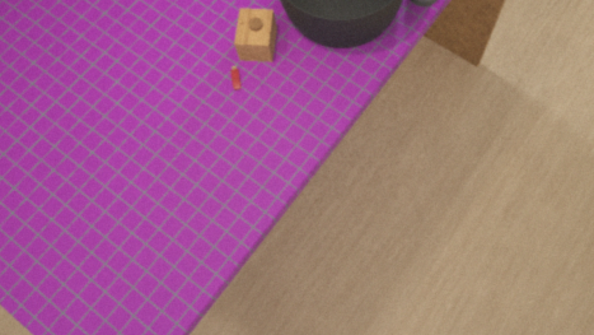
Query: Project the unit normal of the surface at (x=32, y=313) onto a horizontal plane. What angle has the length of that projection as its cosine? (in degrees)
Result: about 90°
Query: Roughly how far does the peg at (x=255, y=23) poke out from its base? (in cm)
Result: about 0.8 centimeters
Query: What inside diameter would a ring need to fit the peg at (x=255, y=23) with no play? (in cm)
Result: about 2.2 centimeters
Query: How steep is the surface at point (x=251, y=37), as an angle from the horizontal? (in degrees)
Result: about 3°
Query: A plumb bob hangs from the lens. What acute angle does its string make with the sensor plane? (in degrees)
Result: about 70°
